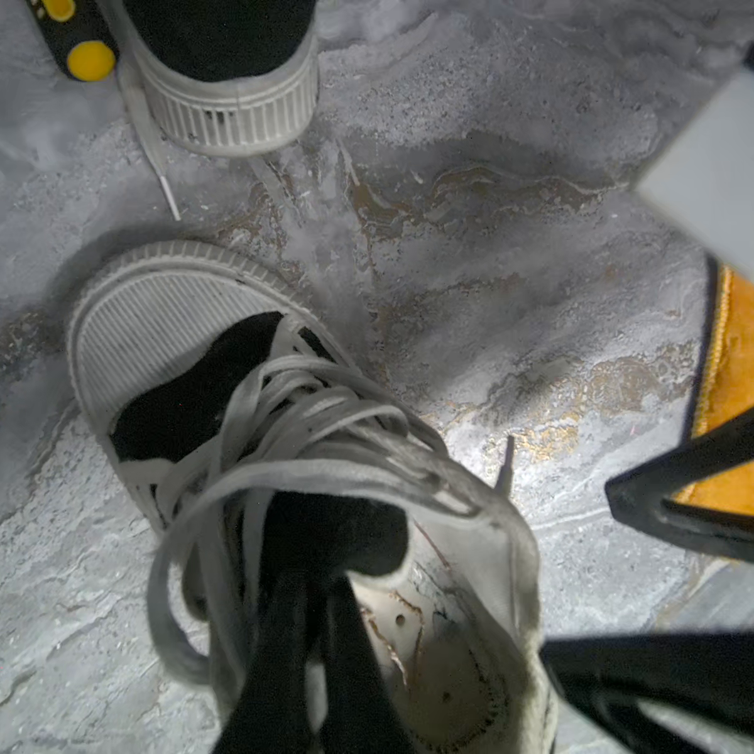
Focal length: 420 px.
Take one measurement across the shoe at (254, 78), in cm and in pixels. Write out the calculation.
Actual size ≈ 6.6 cm
Edges: (141, 78), (317, 78)
Size in pixels = 317 − 141 = 176 px
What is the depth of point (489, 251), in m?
0.20
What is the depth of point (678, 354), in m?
0.21
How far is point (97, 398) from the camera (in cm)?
17.8
